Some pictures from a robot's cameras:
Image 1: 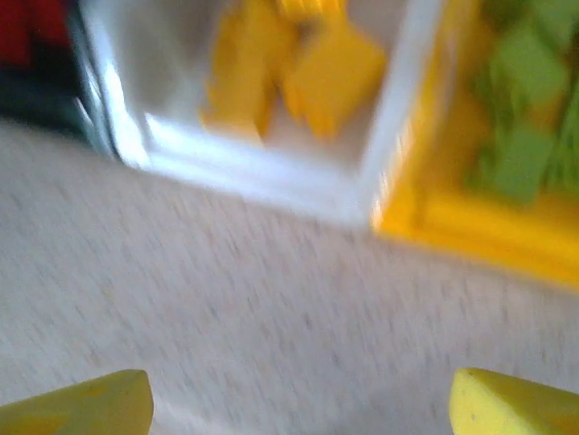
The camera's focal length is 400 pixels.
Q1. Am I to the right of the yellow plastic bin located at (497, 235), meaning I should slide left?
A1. no

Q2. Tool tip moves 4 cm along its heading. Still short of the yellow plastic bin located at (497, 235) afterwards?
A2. yes

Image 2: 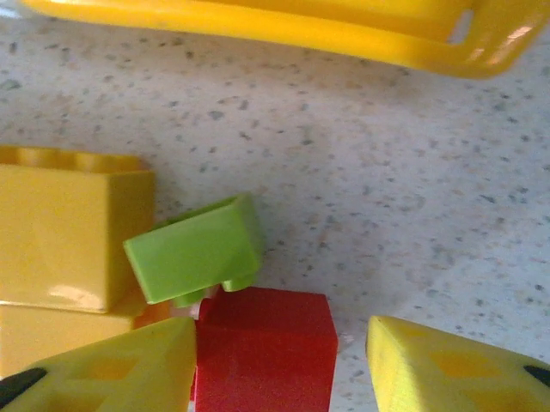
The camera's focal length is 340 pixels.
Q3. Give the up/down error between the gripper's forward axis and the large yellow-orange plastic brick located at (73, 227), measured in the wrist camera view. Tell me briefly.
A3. A correction of 3 cm up.

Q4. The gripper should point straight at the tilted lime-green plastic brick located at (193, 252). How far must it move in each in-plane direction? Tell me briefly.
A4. About 2 cm left and 2 cm up.

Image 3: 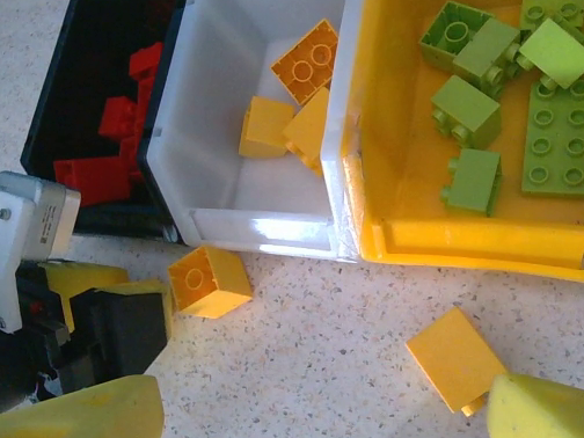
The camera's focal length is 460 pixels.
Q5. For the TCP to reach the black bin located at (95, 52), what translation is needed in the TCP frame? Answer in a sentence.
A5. 17 cm left, 4 cm up and 30 cm forward to get there.

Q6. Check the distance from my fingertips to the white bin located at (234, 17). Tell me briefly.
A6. roughly 29 cm

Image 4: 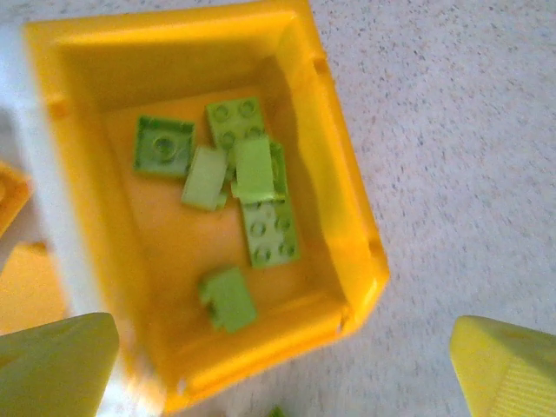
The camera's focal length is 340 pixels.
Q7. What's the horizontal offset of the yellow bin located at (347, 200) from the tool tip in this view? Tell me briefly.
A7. Close to 3 cm right.

